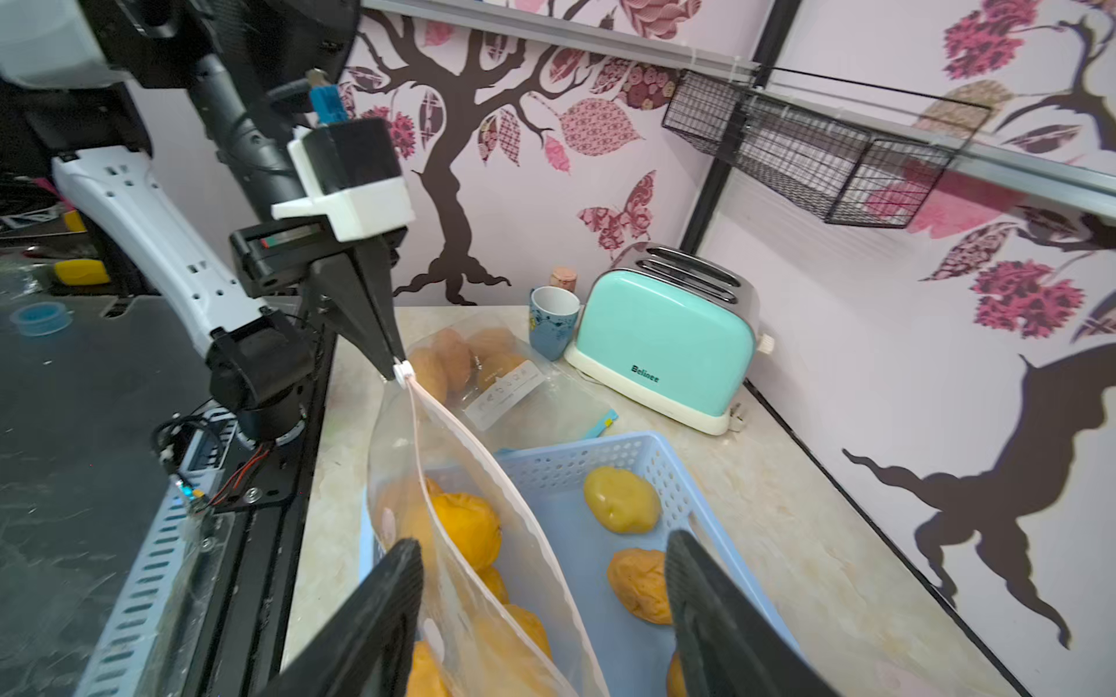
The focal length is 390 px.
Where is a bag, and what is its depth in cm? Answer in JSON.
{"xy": [505, 405], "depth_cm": 52.8}
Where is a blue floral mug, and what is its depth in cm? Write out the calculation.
Pixel: (555, 306)
Opposite edges: (540, 353), (558, 287)
Size in pixels = √((558 - 540)² + (353 - 287)²) = 68 px
Actual size ≈ 10.8 cm
Depth = focal length × actual size / size in pixels = 390 × 10.8 / 68 = 61.9 cm
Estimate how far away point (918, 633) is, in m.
0.433
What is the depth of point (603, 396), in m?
0.634
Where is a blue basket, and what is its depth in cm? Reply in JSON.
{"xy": [633, 645], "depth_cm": 37.5}
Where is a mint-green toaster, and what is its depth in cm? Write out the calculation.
Pixel: (664, 342)
Opposite edges: (588, 297), (749, 364)
Size in pixels = √((749 - 588)² + (364 - 297)²) = 174 px
Actual size ≈ 24.0 cm
Depth = focal length × actual size / size in pixels = 390 × 24.0 / 174 = 53.8 cm
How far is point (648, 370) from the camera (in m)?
0.597
